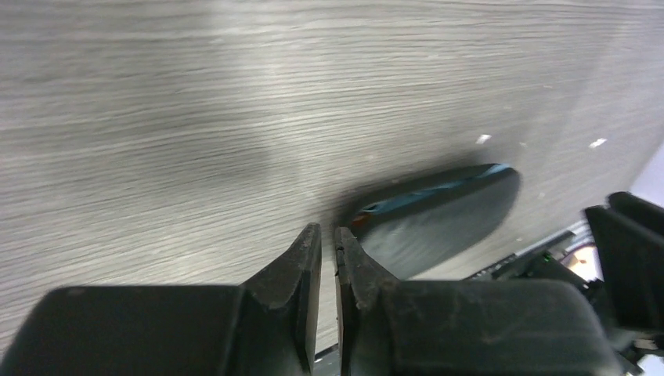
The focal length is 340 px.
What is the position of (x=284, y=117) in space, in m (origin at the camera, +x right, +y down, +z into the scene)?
(-0.021, -0.032, 0.152)

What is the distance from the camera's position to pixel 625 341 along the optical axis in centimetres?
37.4

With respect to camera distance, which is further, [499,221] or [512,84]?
[499,221]

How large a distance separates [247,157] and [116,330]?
0.413 ft

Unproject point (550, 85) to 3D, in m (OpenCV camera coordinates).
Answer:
(0.169, -0.081, 0.259)

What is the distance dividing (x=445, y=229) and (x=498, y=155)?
91 mm

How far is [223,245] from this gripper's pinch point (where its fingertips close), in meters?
0.059

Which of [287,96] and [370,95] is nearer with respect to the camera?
[287,96]

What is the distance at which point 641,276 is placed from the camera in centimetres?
21.5

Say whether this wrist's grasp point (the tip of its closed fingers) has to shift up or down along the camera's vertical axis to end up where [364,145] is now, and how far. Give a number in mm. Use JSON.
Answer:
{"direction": "up", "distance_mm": 43}

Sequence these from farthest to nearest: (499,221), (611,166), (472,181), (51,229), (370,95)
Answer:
(611,166)
(499,221)
(472,181)
(370,95)
(51,229)

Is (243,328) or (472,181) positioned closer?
(243,328)

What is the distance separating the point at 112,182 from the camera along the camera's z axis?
12.8 cm

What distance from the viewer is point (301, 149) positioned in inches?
6.53

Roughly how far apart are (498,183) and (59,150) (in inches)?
9.60

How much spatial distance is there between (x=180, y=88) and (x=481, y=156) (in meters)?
0.220

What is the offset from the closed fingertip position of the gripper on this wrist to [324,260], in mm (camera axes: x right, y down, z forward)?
(-2, 29, 77)

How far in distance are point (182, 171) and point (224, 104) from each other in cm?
3.3

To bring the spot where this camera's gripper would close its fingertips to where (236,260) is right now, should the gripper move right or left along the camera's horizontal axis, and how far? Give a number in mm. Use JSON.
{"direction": "left", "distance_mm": 50}

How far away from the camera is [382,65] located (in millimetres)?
164

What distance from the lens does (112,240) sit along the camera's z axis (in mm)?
140

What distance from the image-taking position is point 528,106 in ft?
0.845

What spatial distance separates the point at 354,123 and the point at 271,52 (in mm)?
58

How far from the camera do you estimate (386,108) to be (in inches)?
7.12

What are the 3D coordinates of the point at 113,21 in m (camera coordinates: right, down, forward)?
(-0.066, -0.051, 0.102)

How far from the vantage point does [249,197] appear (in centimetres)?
16.6

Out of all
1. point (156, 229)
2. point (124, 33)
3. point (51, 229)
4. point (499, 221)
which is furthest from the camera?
point (499, 221)
